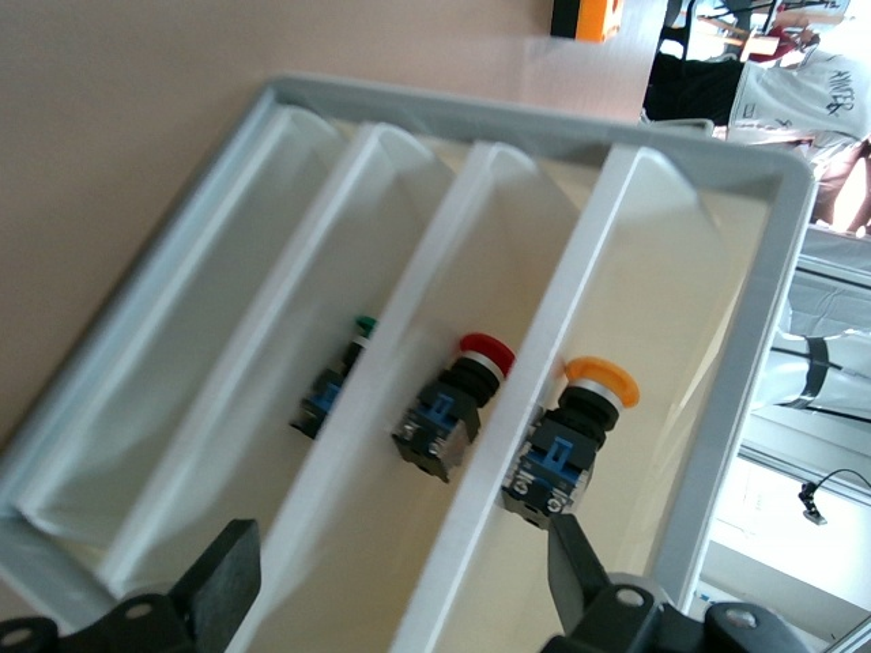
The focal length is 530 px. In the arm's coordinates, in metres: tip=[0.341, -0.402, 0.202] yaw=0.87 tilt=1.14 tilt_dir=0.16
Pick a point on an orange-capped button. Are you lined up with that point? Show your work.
Orange-capped button: at (577, 422)
Spot straight below the gripper: (34, 315)
Error right in the image ≈ 0.078 m
Error up in the image ≈ -0.012 m
Image right, in the arm's axes = (cos(yaw), sin(yaw)) = (cos(0.87), sin(0.87)) = (0.645, 0.764)
Image up, in the arm's axes = (-sin(yaw), cos(yaw)) = (-0.764, 0.645)
Move = error right × image right + error up × image up = 0.078 × (0.645, 0.764) + (-0.012) × (-0.764, 0.645) = (0.059, 0.052) m
New position = tip + move = (0.341, -0.402) + (0.059, 0.052) = (0.400, -0.350) m
Distance to move = √(0.059² + 0.052²) = 0.079 m
Lined up (within 0.02 m)? 0.079 ≥ 0.02, so no
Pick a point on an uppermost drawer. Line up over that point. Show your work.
Uppermost drawer: at (679, 312)
Spot straight below the gripper: (34, 315)
Error right in the image ≈ 0.168 m
Error up in the image ≈ -0.011 m
Image right, in the arm's axes = (cos(yaw), sin(yaw)) = (cos(0.87), sin(0.87)) = (0.645, 0.764)
Image up, in the arm's axes = (-sin(yaw), cos(yaw)) = (-0.764, 0.645)
Move = error right × image right + error up × image up = 0.168 × (0.645, 0.764) + (-0.011) × (-0.764, 0.645) = (0.117, 0.121) m
New position = tip + move = (0.341, -0.402) + (0.117, 0.121) = (0.458, -0.281) m
Distance to move = √(0.117² + 0.121²) = 0.168 m
Lined up before the move (within 0.02 m)? 0.168 ≥ 0.02, so no
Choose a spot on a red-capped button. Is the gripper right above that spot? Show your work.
Red-capped button: at (456, 403)
Spot straight below the gripper: (34, 315)
Error right in the image ≈ 0.069 m
Error up in the image ≈ -0.021 m
Image right, in the arm's axes = (cos(yaw), sin(yaw)) = (cos(0.87), sin(0.87)) = (0.645, 0.764)
Image up, in the arm's axes = (-sin(yaw), cos(yaw)) = (-0.764, 0.645)
Move = error right × image right + error up × image up = 0.069 × (0.645, 0.764) + (-0.021) × (-0.764, 0.645) = (0.061, 0.039) m
New position = tip + move = (0.341, -0.402) + (0.061, 0.039) = (0.402, -0.363) m
Distance to move = √(0.061² + 0.039²) = 0.072 m
Lined up (within 0.02 m)? 0.072 ≥ 0.02, so no
